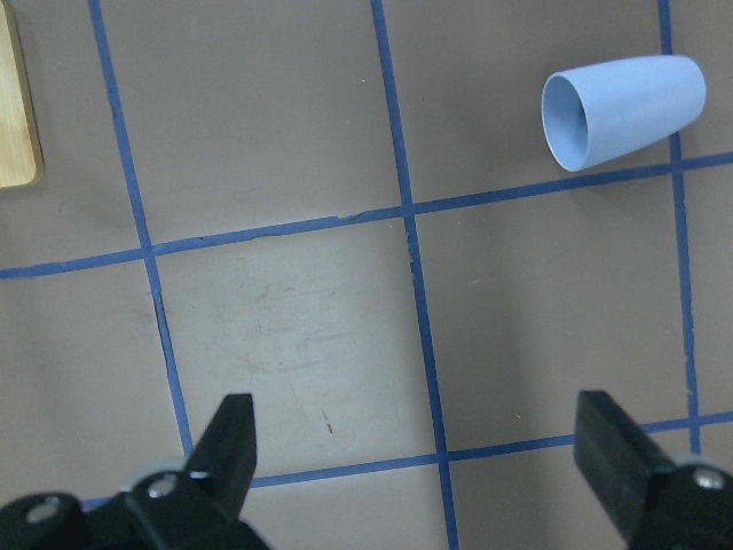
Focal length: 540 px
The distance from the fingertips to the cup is 324 mm.
